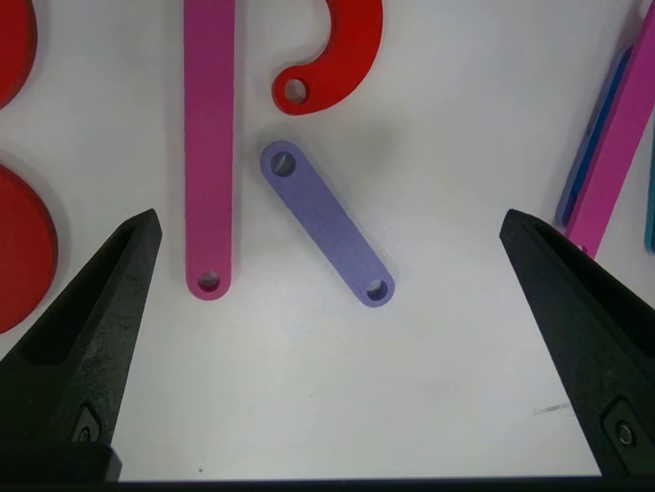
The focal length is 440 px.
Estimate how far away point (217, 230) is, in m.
0.176
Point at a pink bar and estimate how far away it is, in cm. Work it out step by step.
Pixel: (202, 43)
Edge pixels: (185, 149), (233, 149)
Size in pixels = 233 - 185 = 48 px
Actual size ~ 1.8 cm
Distance = focal length * actual size / size in pixels = 440 * 1.8 / 48 = 16.5 cm
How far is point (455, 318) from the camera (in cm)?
22.0
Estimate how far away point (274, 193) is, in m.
0.185
